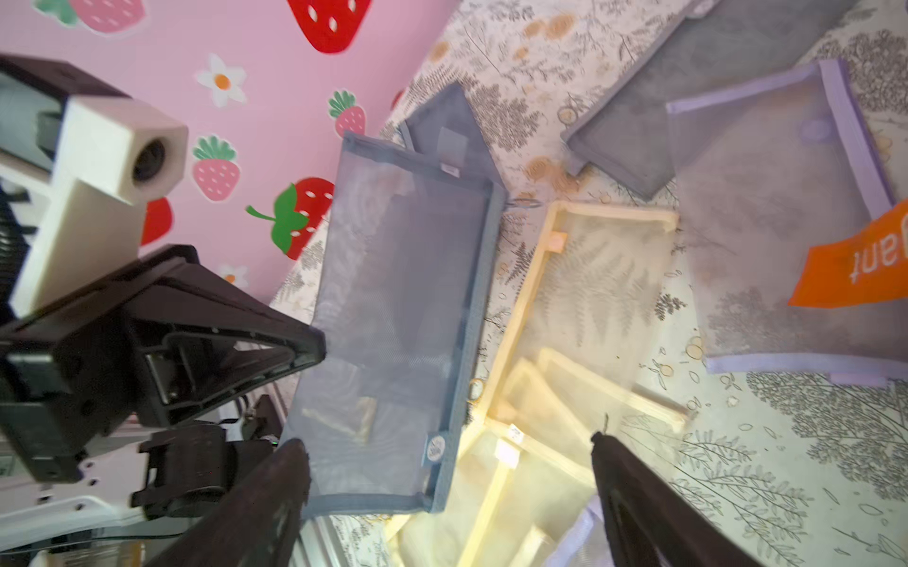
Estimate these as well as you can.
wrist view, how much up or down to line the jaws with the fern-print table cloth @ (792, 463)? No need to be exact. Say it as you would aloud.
ten centimetres down
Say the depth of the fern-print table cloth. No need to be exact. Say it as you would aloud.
twenty centimetres
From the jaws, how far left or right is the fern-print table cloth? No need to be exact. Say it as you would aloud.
twenty-two centimetres to the right
